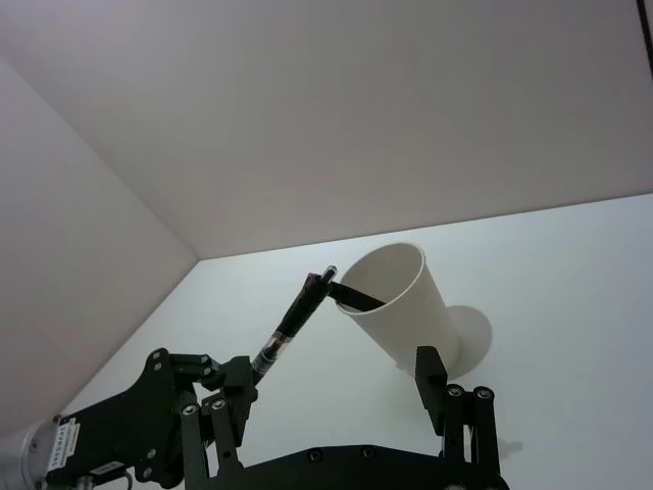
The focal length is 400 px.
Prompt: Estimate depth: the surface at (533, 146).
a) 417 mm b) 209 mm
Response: a

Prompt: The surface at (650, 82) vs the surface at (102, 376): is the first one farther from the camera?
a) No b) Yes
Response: a

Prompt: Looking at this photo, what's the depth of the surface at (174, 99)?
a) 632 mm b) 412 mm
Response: a

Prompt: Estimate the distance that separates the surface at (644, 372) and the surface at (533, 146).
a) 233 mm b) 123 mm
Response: a

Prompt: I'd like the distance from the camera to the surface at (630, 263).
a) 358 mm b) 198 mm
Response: a

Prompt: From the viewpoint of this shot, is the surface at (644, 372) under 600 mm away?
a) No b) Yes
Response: b

